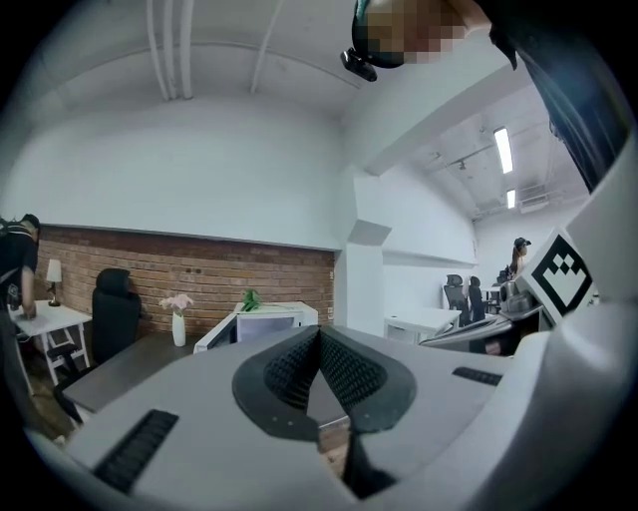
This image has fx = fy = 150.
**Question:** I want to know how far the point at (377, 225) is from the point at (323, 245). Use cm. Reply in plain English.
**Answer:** The distance of the point at (377, 225) from the point at (323, 245) is about 46.7 centimetres.

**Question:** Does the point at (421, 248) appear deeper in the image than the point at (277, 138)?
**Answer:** yes

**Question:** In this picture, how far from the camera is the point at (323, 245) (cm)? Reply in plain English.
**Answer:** The z-distance from the camera to the point at (323, 245) is 116.1 centimetres.

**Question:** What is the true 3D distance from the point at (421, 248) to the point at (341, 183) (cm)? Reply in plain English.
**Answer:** The estimated distance from the point at (341, 183) to the point at (421, 248) is 139.0 centimetres.

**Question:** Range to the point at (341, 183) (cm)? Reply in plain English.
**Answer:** The camera sees the point at (341, 183) at a depth of 129.7 centimetres.

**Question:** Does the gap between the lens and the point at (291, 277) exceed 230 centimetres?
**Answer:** no

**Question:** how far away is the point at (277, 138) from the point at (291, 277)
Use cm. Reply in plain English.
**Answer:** The estimated distance from the point at (277, 138) to the point at (291, 277) is 123.5 centimetres.

